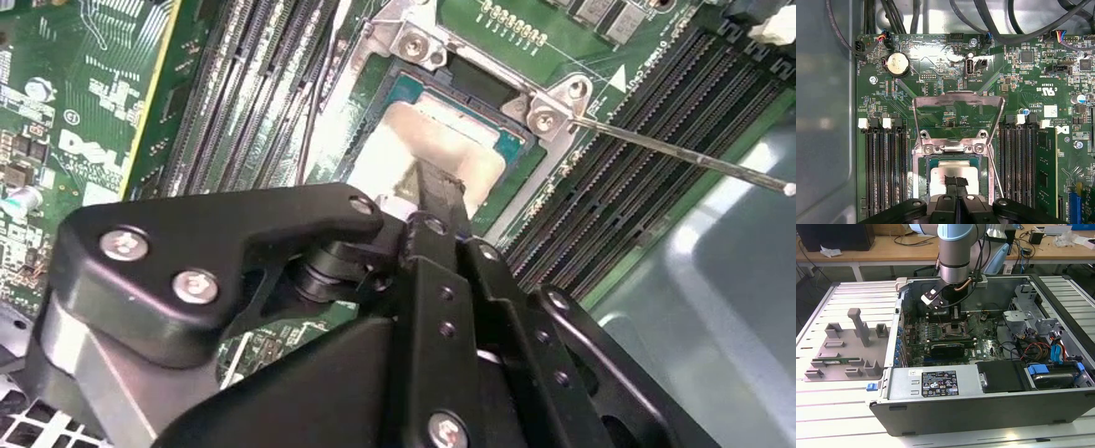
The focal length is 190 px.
Q: The point at [948, 91] or the point at [831, 111], farther from camera?
A: the point at [948, 91]
Q: What's the front-to-back distance from the point at [832, 95] to the silvery cpu at pixel [940, 176], relative to the camera?
A: 0.025 metres
Q: distance camera the point at [996, 197]
A: 0.175 metres
Q: Tell me the distance from the viewpoint to the point at [1055, 101].
A: 0.178 metres
